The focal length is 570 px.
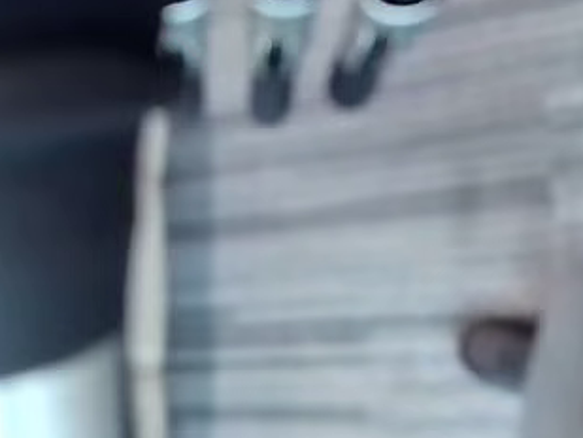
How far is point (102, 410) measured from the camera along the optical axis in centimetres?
5.3

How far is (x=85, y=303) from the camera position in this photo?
0.161 ft

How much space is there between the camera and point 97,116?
4.4 centimetres

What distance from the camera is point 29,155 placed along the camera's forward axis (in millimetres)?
42

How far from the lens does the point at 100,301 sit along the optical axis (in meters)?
0.05

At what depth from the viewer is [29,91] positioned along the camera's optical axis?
40mm

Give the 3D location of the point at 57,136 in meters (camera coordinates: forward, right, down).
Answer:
(0.043, -0.018, -0.007)

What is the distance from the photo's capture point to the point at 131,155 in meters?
0.05

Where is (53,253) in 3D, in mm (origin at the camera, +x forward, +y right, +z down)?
(46, -20, 3)

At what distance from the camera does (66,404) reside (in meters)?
0.05

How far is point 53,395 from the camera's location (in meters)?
0.05

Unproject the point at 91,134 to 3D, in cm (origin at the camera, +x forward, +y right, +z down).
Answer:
(4.5, -1.6, -0.7)
